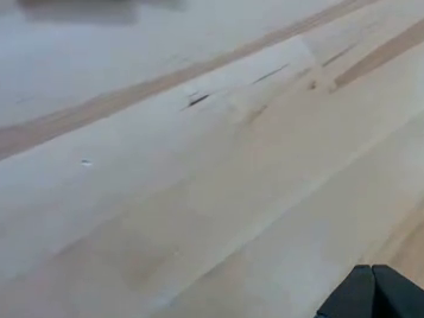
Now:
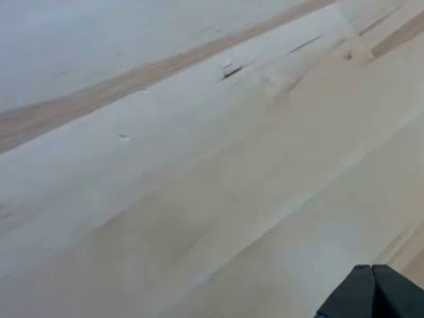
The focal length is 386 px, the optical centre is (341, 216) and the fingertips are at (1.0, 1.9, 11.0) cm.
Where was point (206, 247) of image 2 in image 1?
[170, 269]
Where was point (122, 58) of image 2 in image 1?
[89, 86]
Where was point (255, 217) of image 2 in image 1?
[221, 239]
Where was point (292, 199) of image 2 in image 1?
[257, 222]
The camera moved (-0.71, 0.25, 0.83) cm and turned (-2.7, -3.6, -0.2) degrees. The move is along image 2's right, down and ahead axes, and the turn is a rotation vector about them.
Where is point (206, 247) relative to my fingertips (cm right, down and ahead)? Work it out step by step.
Match in image 1: (170, 269)
Lens distortion: small
Corrected for the turn = (170, 269) rotated by (2.7, 3.6, 0.2) degrees = (199, 249)
Parallax in x = 199 - 206 = -7 px, too small to triangulate
Depth by eye ≈ 17.3 cm
Right of the camera = (x - centre x) · depth / focal length = (206 - 341) · 17.3 / 386 = -6.1 cm
Down from the camera = (y - centre y) · depth / focal length = (247 - 216) · 17.3 / 386 = 1.4 cm
From the fingertips = (right, down, depth) - fingertips = (-6.1, 1.4, 17.3) - (1.0, 1.9, 11.0) = (-7.1, -0.5, 6.3) cm
Would closing now pinch that exact spot? no
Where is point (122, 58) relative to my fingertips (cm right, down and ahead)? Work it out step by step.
Match in image 1: (89, 86)
Lens distortion: small
Corrected for the turn = (89, 86) rotated by (2.7, 3.6, 0.2) degrees = (119, 70)
Parallax in y = 70 - 58 = 12 px
Pixels from centre = 70 - 216 = -146 px
Depth = (focal length · move down - pixels from centre · move ahead) / parallax = (386 · 0.25 - (-146) · 0.83) / 12 = (96.5 - (-121.18)) / 12 = 217.68 / 12 = 18.1 cm
Right of the camera ≈ -10.4 cm
Down from the camera ≈ -7.6 cm
From the fingertips = (right, down, depth) - fingertips = (-10.4, -7.6, 18.1) - (1.0, 1.9, 11.0) = (-11.4, -9.5, 7.1) cm
Would closing now pinch that exact spot? no
